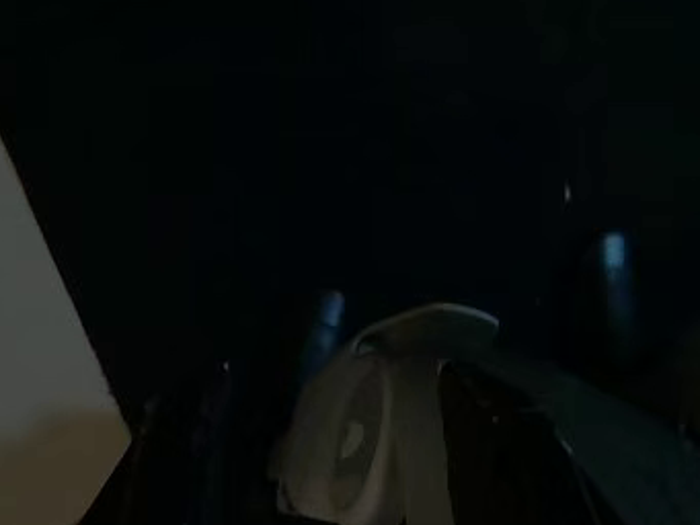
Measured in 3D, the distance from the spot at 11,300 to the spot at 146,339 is 99 mm.
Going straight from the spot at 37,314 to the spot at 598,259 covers 420 mm.
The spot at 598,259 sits 654 mm from the camera.
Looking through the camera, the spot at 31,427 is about 573 mm away.
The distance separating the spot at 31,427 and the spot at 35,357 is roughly 51 mm.
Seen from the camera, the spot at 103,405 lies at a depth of 579 mm.
